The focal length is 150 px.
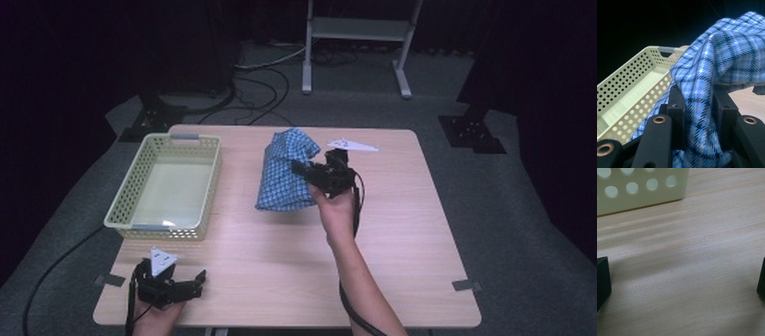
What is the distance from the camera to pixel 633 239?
0.122 meters

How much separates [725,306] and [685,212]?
0.085 metres

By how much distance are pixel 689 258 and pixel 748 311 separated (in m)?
0.052

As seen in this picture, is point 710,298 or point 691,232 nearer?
point 710,298

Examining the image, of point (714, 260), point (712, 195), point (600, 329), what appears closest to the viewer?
point (600, 329)

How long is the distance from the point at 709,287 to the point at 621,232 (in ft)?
0.273

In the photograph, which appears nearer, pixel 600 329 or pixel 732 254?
pixel 600 329

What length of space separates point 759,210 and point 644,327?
0.137 metres

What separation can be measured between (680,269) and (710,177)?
0.111 metres

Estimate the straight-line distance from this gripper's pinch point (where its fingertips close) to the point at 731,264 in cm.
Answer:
3.6

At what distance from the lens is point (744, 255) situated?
12.0cm

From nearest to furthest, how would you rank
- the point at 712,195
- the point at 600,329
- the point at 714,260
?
the point at 600,329
the point at 714,260
the point at 712,195

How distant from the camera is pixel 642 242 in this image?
121 millimetres

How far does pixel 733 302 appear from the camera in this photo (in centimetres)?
10.2

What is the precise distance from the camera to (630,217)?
0.133m

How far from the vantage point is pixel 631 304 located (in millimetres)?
97

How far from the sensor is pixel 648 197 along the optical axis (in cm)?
13.1

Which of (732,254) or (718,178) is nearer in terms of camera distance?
(732,254)

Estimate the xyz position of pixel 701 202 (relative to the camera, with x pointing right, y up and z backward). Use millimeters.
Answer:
(19, 47, -145)

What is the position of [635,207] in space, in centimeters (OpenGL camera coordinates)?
(-4.1, 4.0, -13.5)

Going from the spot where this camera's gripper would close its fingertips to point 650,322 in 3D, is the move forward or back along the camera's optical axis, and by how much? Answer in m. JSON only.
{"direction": "back", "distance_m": 0.021}

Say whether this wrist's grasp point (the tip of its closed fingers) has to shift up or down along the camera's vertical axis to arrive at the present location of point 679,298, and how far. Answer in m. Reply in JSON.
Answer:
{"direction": "down", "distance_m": 0.023}

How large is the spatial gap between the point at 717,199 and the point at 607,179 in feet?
0.321

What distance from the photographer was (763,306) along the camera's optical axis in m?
0.102

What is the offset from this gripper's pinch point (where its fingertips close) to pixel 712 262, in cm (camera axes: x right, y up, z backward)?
(2.1, -0.1, -0.1)

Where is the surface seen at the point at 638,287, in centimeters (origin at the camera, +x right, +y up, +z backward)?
(-3.0, -2.4, -10.3)

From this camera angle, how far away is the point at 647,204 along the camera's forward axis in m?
0.136
